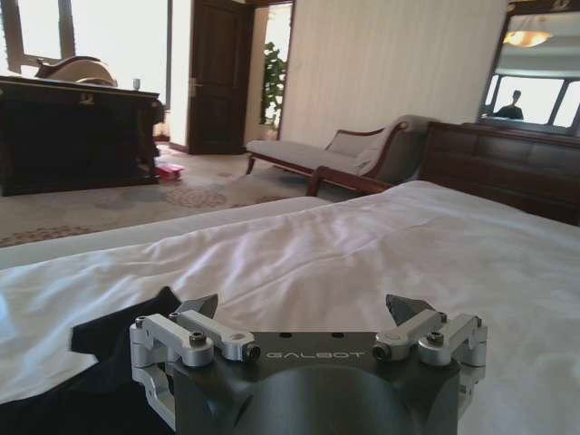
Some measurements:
Tell me which of pixel x=377, y=137 and pixel x=181, y=60 sits nearer to the lens.
Answer:
Pixel x=377, y=137, it seems.
Guess how far pixel x=155, y=213 is from the lens.
Answer:
The camera is 8.5 ft from pixel x=155, y=213.
What's the range from the camera to pixel x=201, y=79?
Answer:
Roughly 15.3 ft.
